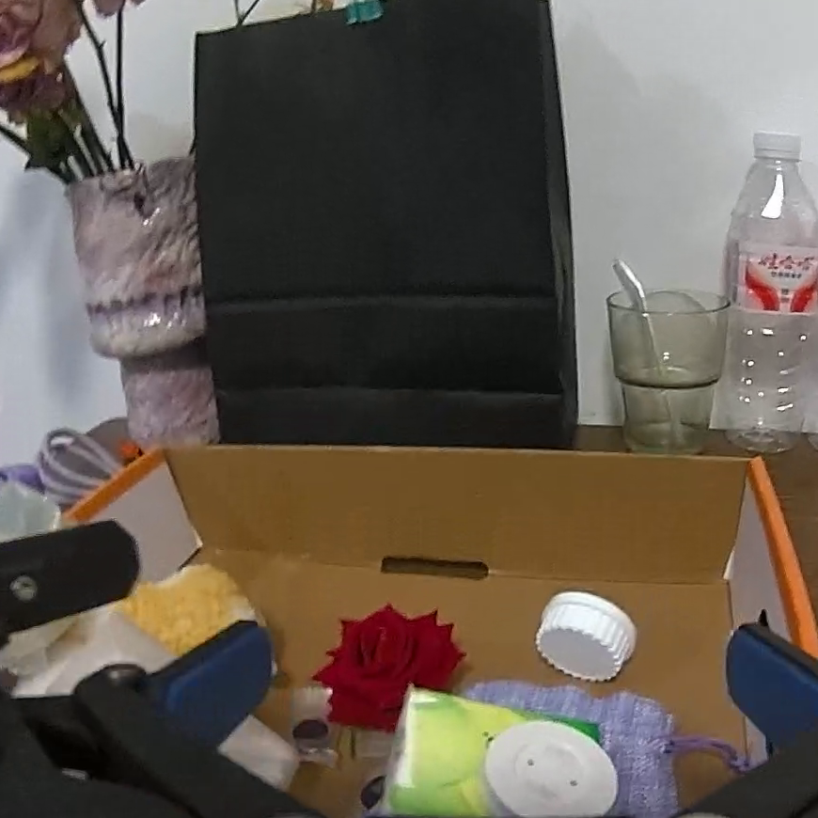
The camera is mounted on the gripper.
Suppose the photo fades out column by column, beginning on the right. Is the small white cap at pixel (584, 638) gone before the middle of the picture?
yes
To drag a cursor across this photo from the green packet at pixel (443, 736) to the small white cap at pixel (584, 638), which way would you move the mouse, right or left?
right
